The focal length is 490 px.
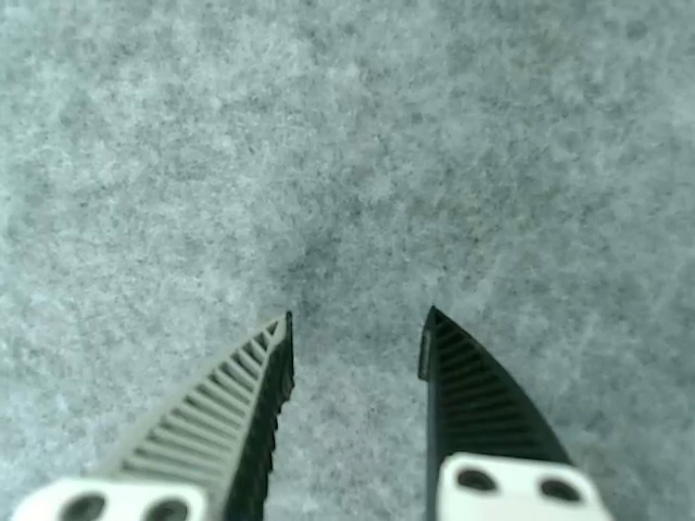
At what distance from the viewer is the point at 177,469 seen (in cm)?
7.9

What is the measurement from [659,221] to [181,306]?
12.5cm

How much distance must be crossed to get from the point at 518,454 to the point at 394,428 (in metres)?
0.059

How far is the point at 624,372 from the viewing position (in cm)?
13.2

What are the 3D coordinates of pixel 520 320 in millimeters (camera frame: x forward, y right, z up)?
(129, 46, -16)

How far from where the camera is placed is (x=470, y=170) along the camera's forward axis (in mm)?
125

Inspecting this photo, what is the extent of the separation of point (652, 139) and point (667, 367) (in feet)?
0.198

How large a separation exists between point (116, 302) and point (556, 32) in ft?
0.425

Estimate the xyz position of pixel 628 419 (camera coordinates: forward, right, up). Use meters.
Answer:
(0.133, 0.076, -0.043)

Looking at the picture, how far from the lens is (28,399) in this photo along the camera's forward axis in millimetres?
132

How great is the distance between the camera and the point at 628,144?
0.408 ft

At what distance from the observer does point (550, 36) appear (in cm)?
12.1

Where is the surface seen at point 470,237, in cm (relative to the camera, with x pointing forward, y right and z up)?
(12.7, 3.2, 0.6)

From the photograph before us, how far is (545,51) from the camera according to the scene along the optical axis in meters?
0.121

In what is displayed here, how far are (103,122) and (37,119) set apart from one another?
0.016 metres

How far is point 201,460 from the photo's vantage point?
0.262ft

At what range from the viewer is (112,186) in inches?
4.87
